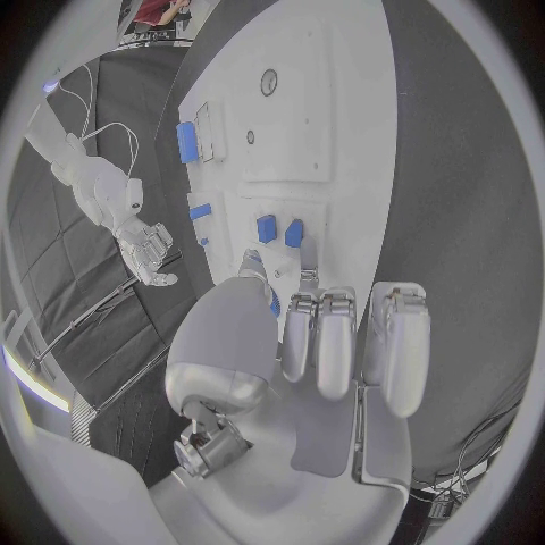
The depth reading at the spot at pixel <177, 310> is one hundred ten centimetres.
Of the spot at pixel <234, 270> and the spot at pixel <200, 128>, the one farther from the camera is the spot at pixel <234, 270>.
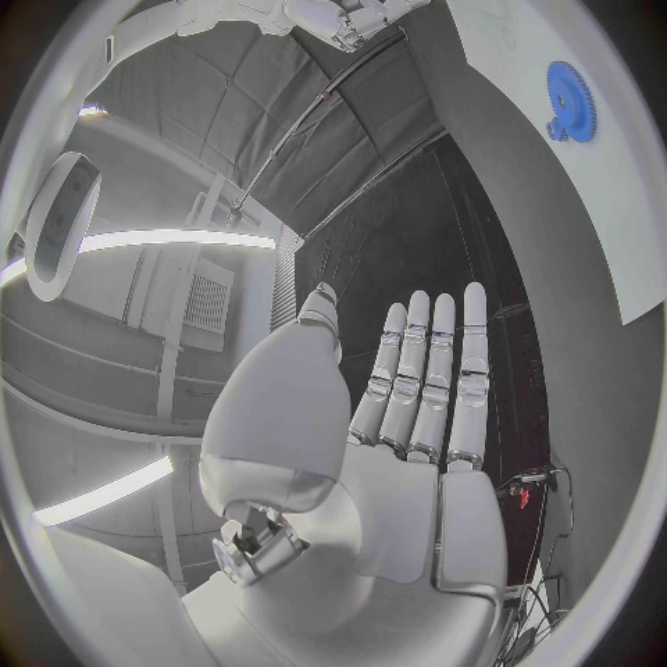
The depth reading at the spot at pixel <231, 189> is one hundred eighty-six centimetres.
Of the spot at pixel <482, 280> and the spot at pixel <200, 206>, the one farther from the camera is the spot at pixel <200, 206>.
